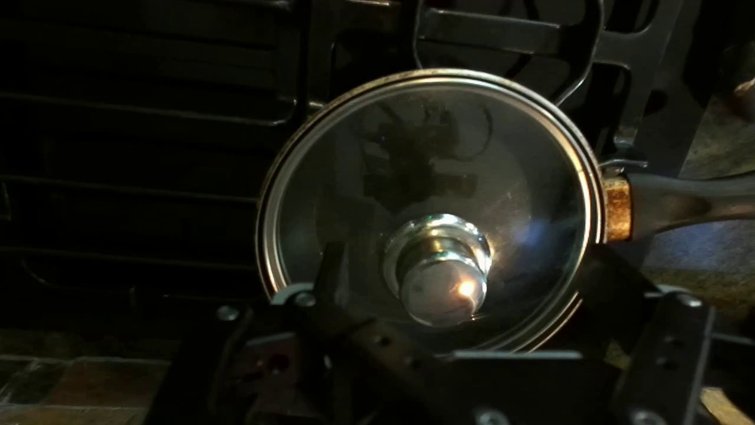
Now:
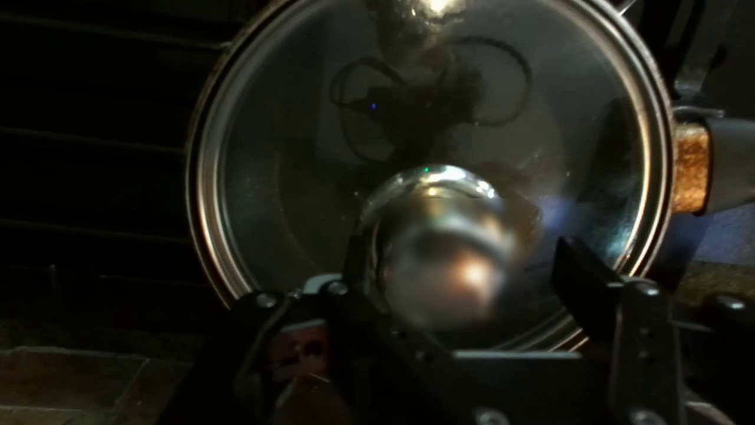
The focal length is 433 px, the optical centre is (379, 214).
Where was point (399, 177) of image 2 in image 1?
[411, 222]
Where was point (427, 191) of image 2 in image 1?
[431, 232]
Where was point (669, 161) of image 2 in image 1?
[601, 205]
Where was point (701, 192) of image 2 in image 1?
[627, 225]
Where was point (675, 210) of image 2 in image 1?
[609, 238]
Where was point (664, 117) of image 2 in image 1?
[595, 175]
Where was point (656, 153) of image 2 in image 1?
[592, 199]
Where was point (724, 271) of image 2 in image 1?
[669, 278]
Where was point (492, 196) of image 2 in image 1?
[476, 233]
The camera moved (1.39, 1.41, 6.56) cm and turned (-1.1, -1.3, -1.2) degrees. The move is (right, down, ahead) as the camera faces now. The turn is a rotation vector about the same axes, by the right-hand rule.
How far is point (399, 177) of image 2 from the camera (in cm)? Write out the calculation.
Match in image 1: (411, 222)
Lens distortion: small
Corrected for the turn = (411, 222) rotated by (1.1, 1.3, 1.2) degrees = (421, 214)
Shift in y = 214 - 177 = 37 px
Pixels from centre = 214 - 214 = 0 px
Depth = (focal length · move down - pixels from centre · move ahead) / shift = (433 · 1.41 - 0 · 6.56) / 37 = (610.53 - 0) / 37 = 610.53 / 37 = 16.5 cm
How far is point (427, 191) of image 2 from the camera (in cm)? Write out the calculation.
Match in image 1: (431, 232)
Lens distortion: small
Corrected for the turn = (431, 232) rotated by (1.1, 1.3, 1.2) degrees = (441, 225)
Shift in y = 225 - 191 = 34 px
Pixels from centre = 225 - 214 = 11 px
Depth = (focal length · move down - pixels from centre · move ahead) / shift = (433 · 1.41 - 11 · 6.56) / 34 = (610.53 - 72.16) / 34 = 538.37 / 34 = 15.8 cm
